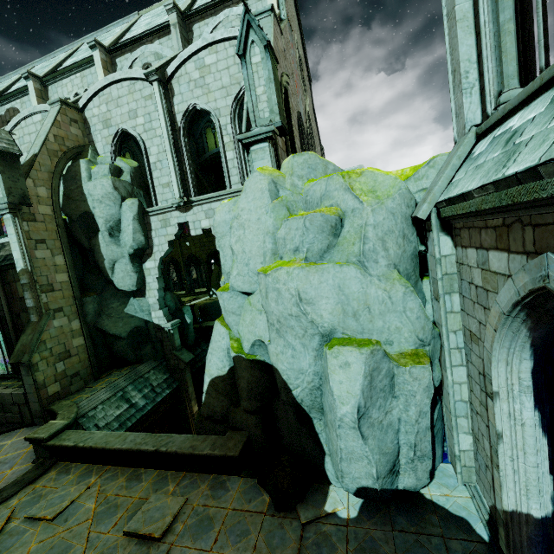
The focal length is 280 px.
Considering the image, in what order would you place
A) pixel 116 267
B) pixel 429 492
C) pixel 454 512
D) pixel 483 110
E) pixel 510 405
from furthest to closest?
pixel 116 267 > pixel 429 492 > pixel 454 512 > pixel 483 110 > pixel 510 405

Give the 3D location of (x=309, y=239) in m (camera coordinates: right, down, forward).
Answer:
(0.74, -0.86, 6.30)

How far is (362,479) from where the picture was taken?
216 inches

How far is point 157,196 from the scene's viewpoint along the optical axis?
602 inches

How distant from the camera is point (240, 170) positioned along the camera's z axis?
13711 millimetres

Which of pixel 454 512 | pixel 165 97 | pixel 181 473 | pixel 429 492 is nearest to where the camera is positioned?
pixel 454 512

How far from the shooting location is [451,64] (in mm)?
5645

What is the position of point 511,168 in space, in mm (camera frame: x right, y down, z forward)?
(2528, -1173, 2990)

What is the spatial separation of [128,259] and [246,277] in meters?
10.1

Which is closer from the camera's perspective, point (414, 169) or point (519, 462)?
point (519, 462)

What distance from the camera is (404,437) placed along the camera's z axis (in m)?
5.56

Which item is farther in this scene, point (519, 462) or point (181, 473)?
point (181, 473)

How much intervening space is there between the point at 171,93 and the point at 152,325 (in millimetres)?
12570

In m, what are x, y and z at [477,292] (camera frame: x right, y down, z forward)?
(3.44, 0.26, 4.76)

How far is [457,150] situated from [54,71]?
94.3ft

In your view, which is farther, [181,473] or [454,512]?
[181,473]

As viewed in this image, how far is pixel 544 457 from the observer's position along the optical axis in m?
4.29

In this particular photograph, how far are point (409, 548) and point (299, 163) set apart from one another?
9.02 metres

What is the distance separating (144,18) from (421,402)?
1179 inches

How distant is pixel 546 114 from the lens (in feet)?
9.77

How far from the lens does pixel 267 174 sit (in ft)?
25.9

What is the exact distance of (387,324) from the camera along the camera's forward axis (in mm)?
5801

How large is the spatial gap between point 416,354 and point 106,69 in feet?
79.0
